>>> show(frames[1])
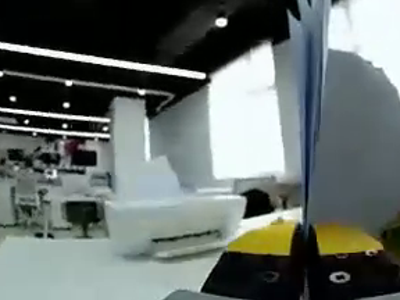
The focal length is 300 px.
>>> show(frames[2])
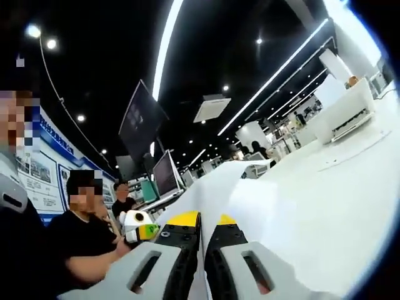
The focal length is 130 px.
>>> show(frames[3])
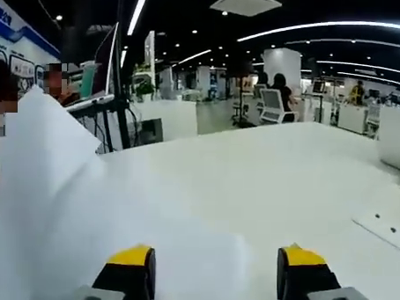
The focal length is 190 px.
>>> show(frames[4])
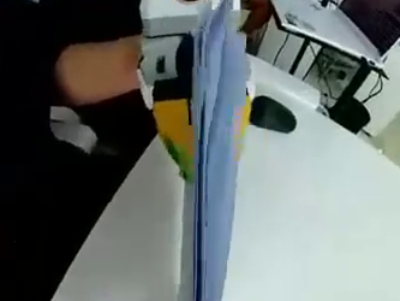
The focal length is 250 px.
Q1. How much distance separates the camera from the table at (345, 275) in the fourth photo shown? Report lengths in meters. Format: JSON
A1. {"estimate_m": 0.29}

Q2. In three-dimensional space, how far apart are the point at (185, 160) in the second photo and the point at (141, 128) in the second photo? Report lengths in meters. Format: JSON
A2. {"estimate_m": 4.63}

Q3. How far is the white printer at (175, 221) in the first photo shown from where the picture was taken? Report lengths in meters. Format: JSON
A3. {"estimate_m": 0.87}

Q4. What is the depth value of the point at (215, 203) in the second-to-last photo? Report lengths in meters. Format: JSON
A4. {"estimate_m": 0.23}

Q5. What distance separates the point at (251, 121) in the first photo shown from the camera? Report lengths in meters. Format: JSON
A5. {"estimate_m": 4.10}

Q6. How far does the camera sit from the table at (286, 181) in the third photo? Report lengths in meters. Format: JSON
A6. {"estimate_m": 0.26}

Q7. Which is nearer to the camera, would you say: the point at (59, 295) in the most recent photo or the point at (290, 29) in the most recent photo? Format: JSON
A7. {"estimate": "point at (59, 295) in the most recent photo"}

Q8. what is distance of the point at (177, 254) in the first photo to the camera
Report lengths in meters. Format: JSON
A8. {"estimate_m": 0.80}

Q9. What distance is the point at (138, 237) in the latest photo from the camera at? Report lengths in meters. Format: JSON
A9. {"estimate_m": 0.28}

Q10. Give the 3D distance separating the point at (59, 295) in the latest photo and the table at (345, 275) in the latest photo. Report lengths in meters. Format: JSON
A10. {"estimate_m": 0.38}

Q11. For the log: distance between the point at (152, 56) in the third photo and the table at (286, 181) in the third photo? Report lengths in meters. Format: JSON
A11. {"estimate_m": 3.46}

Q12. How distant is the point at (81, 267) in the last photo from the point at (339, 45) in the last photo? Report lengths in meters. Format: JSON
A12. {"estimate_m": 0.60}

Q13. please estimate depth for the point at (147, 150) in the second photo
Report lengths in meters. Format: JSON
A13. {"estimate_m": 0.88}

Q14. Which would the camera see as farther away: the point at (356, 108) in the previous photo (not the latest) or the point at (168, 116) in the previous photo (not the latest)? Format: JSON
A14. {"estimate": "point at (356, 108) in the previous photo (not the latest)"}

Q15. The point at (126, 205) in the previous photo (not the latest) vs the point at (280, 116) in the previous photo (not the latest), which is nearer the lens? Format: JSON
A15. {"estimate": "point at (126, 205) in the previous photo (not the latest)"}

